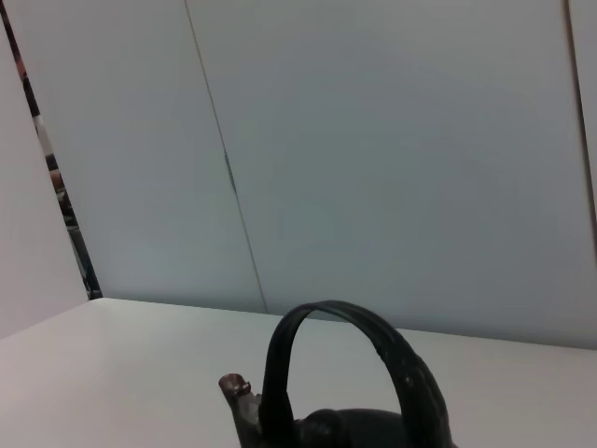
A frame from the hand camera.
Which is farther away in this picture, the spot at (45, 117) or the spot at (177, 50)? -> the spot at (45, 117)
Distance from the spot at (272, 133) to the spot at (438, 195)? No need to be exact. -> about 203 mm
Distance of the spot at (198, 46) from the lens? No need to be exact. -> about 651 mm
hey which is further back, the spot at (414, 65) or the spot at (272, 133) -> the spot at (272, 133)
